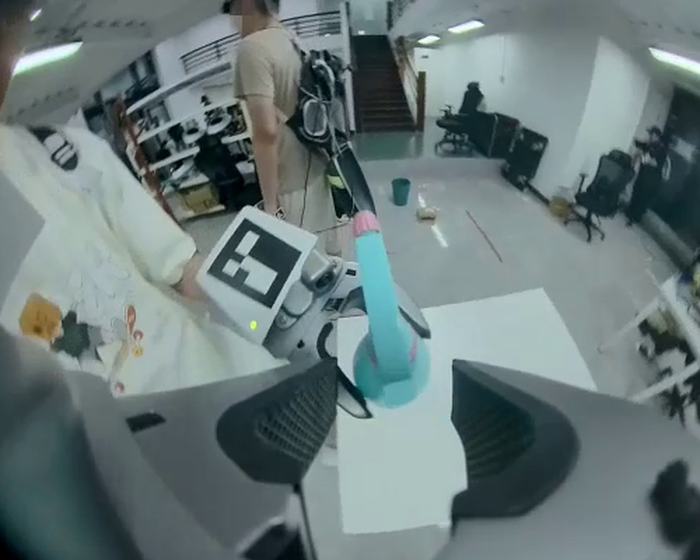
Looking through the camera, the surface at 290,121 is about 0.71 metres away.
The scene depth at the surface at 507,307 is 0.64 metres.
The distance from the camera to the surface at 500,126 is 2.43 metres.
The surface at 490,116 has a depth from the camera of 2.42 metres.
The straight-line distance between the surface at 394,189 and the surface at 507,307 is 2.14 metres.
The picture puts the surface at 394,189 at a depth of 2.40 metres.
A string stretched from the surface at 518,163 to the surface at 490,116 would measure 0.95 metres.
